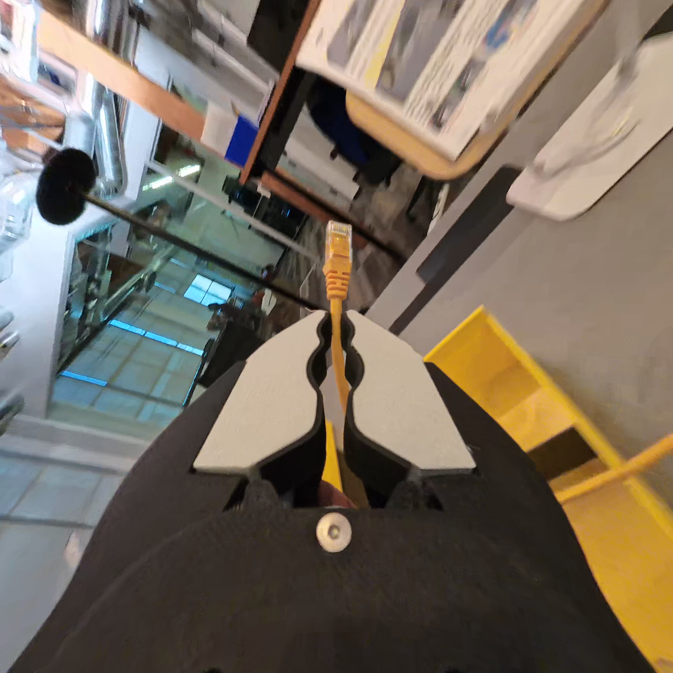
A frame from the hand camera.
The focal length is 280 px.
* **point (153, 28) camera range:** 304.6 cm
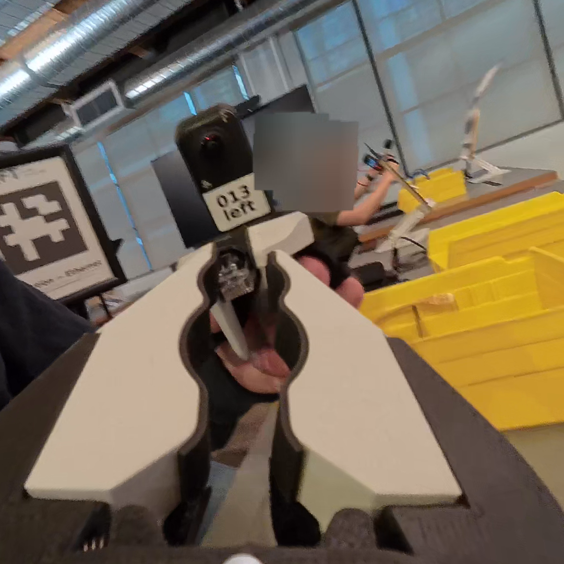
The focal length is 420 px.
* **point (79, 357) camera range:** 8.3 cm
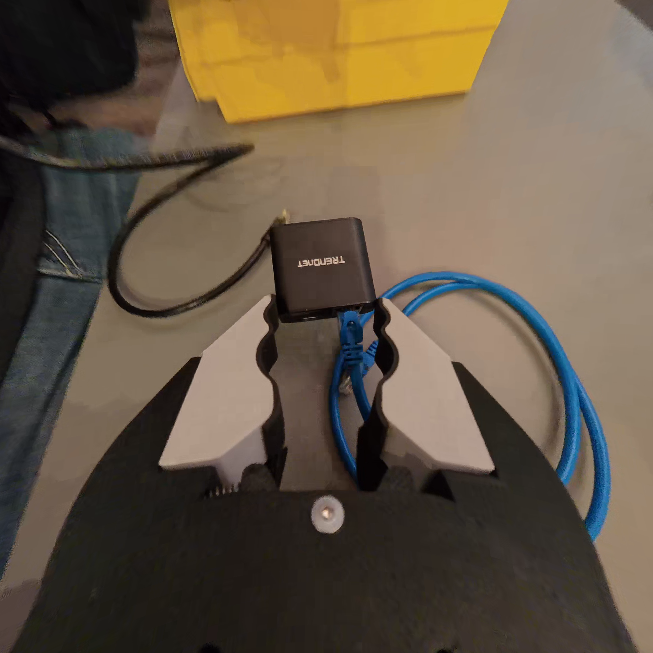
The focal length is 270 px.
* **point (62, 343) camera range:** 22.8 cm
